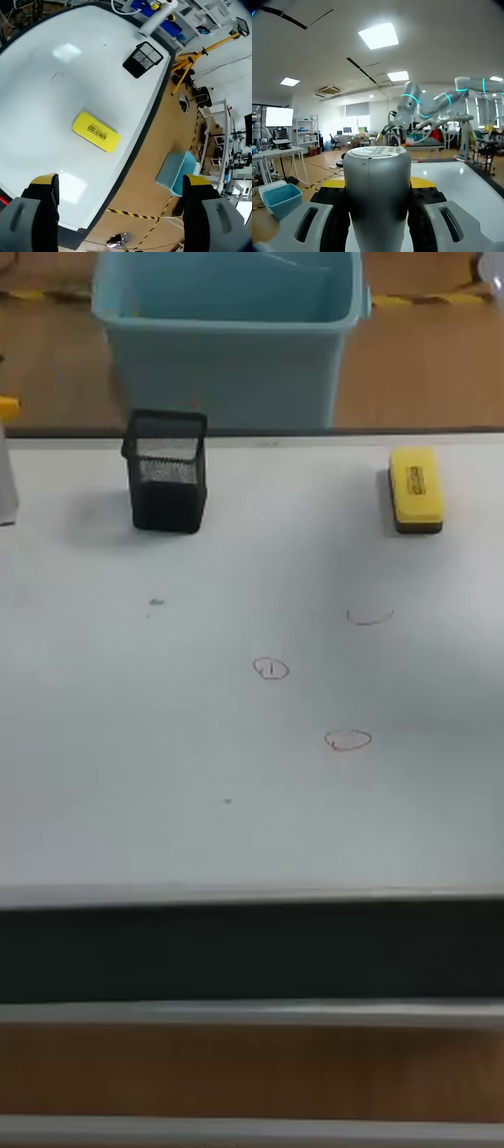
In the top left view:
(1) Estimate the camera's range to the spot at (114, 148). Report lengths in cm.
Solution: Roughly 25.0 centimetres
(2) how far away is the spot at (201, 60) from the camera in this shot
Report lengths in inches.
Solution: Roughly 62.9 inches
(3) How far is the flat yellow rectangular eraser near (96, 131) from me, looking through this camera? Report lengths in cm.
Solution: Roughly 23.6 centimetres
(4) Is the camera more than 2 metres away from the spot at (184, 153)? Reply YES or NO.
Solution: NO
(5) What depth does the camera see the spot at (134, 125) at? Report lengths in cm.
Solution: Roughly 31.6 centimetres
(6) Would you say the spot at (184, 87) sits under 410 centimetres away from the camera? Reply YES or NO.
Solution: YES
